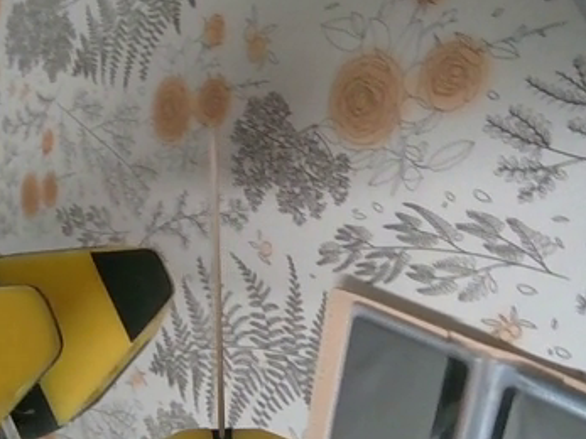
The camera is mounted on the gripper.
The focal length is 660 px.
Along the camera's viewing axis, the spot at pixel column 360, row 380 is 28.3cm out.
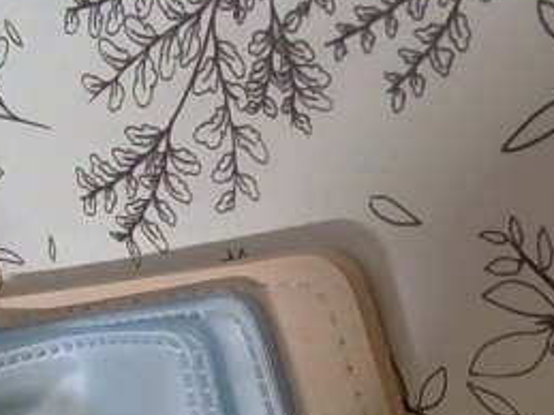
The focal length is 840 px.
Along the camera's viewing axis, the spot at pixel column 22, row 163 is 11.2cm out.
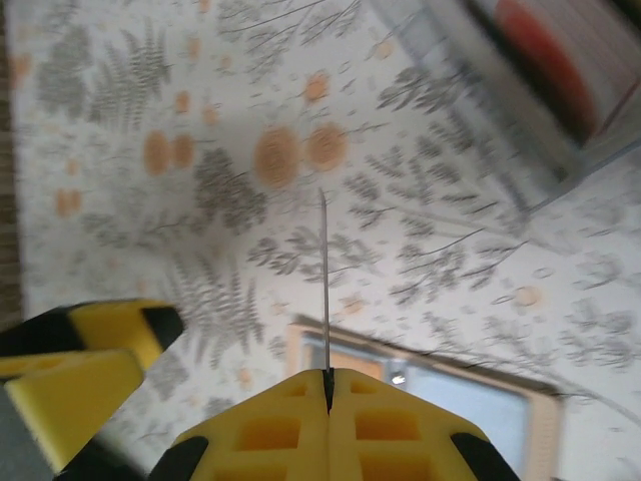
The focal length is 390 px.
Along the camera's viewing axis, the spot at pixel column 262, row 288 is 28.4cm out.
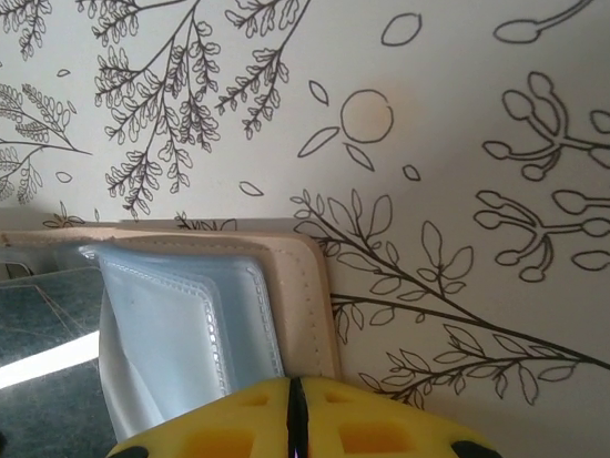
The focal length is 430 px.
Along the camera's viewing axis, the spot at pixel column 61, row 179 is 11.5cm out.
